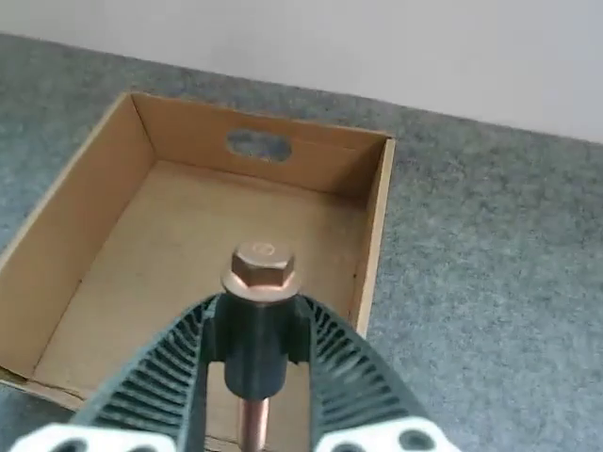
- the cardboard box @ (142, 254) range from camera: 11.5 in
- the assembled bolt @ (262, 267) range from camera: 4.2 in
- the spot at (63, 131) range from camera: 14.4 in
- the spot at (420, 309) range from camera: 10.7 in
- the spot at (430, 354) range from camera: 10.0 in
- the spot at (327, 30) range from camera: 13.5 in
